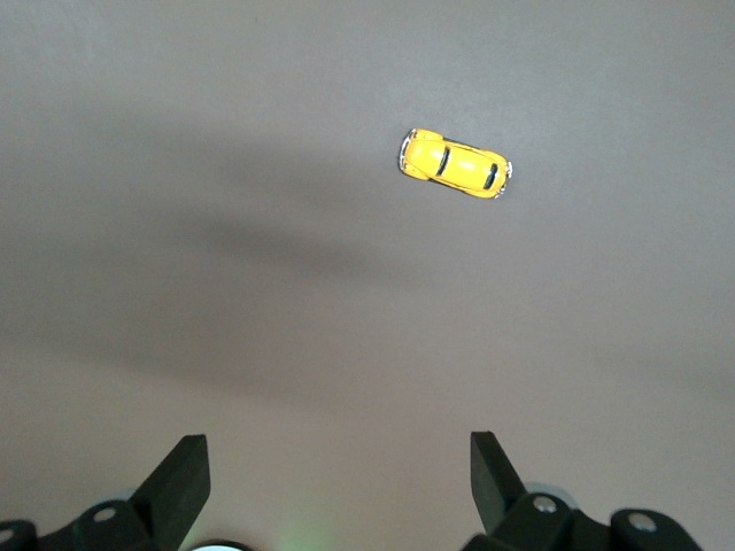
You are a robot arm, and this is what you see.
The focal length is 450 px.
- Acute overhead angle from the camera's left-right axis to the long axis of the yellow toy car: 17°
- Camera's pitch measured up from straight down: 17°
